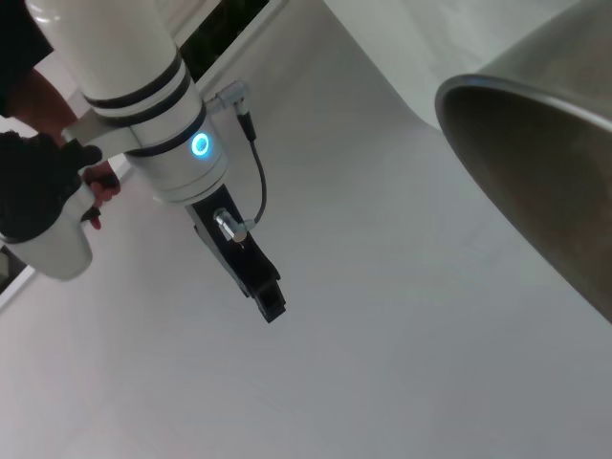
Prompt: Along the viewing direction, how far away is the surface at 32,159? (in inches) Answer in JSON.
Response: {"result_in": 10.5}

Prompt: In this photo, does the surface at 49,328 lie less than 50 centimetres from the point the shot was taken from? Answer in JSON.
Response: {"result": false}

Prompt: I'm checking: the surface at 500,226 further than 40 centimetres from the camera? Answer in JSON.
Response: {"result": true}

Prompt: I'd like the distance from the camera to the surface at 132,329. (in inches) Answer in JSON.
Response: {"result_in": 29.9}

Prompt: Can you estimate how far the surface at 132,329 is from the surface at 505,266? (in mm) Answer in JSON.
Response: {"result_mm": 467}

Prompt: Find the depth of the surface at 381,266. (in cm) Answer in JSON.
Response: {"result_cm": 64.7}

